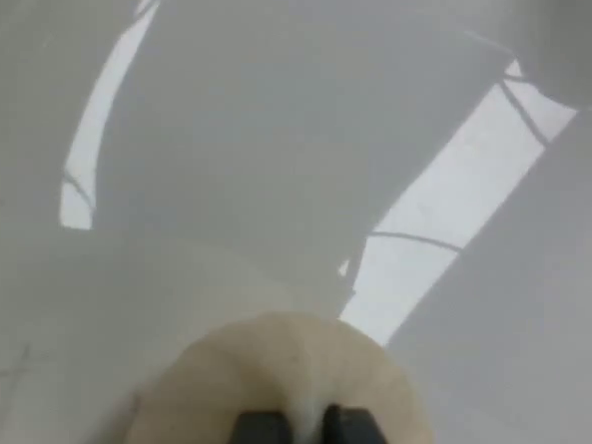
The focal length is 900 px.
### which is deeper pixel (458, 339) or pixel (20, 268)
pixel (458, 339)

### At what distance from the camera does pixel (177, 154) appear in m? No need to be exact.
approximately 0.13 m

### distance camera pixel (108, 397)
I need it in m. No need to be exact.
approximately 0.14 m

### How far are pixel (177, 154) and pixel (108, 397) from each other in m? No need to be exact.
approximately 0.04 m

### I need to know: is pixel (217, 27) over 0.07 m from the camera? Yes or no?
yes

